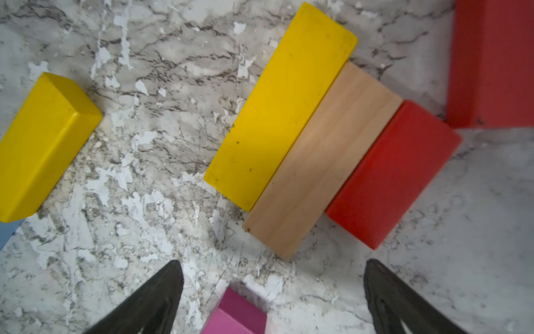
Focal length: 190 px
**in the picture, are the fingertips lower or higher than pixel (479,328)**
higher

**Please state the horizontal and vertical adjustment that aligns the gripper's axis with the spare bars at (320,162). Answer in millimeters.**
right by 24 mm, up by 50 mm

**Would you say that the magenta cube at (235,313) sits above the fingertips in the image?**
no

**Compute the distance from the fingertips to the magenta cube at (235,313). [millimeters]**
35 mm

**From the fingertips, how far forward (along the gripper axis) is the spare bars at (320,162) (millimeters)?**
18 mm

